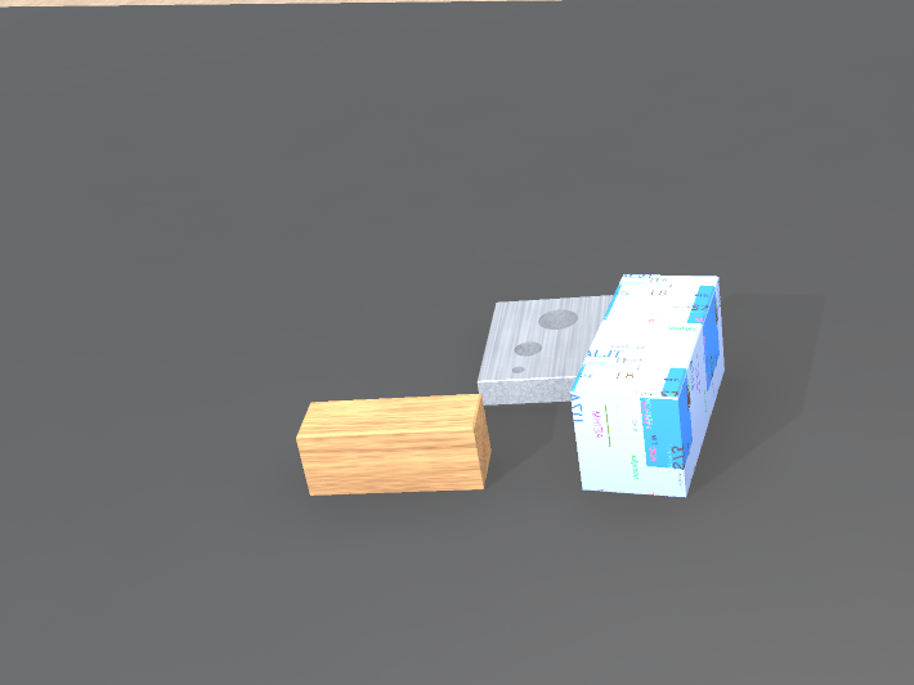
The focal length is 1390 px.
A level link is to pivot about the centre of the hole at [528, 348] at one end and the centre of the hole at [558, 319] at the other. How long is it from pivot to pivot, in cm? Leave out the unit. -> 2.8
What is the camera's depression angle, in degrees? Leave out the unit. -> 30
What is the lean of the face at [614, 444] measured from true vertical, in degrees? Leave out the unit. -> 0
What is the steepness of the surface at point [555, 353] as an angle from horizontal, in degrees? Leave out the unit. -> 0
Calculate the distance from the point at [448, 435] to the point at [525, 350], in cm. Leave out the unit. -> 10.0
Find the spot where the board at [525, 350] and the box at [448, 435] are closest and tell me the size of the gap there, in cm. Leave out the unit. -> 3.8
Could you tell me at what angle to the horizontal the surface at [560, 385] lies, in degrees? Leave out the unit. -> 90
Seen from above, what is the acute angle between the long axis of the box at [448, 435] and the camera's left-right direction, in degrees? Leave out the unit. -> 8
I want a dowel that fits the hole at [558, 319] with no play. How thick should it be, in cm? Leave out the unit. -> 1.9
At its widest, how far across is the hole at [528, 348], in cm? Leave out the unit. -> 1.3
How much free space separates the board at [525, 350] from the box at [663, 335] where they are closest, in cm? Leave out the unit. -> 0.5
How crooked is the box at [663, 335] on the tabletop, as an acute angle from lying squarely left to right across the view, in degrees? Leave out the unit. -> 72
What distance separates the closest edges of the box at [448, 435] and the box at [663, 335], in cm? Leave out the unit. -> 4.1
